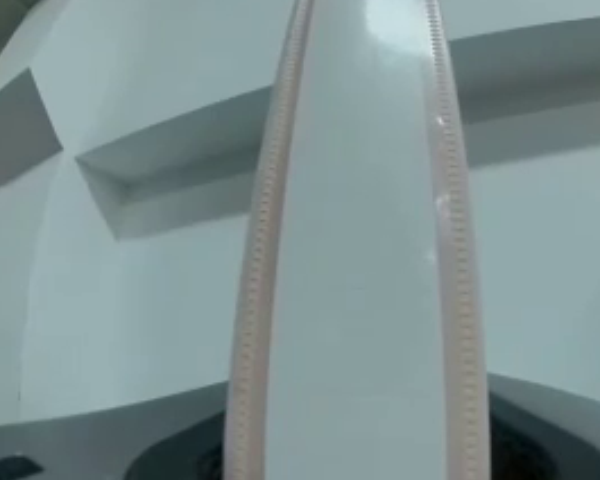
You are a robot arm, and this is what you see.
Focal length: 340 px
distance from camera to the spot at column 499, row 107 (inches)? 21.1in
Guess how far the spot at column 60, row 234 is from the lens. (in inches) 27.5in
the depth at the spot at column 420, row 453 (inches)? 2.5in
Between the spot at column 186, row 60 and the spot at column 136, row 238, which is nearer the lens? the spot at column 186, row 60
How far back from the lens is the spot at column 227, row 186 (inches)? 28.9in
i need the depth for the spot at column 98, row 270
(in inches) 30.6in
